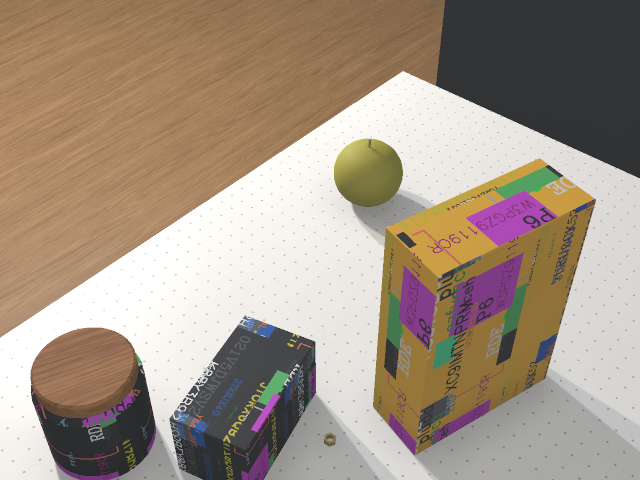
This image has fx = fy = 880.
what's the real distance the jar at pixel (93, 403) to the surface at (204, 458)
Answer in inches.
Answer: 4.0
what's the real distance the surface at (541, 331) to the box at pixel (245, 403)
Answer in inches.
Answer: 10.0
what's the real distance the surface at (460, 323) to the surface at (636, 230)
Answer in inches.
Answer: 15.3
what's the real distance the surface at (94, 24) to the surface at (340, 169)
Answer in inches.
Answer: 73.3
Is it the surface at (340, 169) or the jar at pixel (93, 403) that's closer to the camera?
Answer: jar at pixel (93, 403)
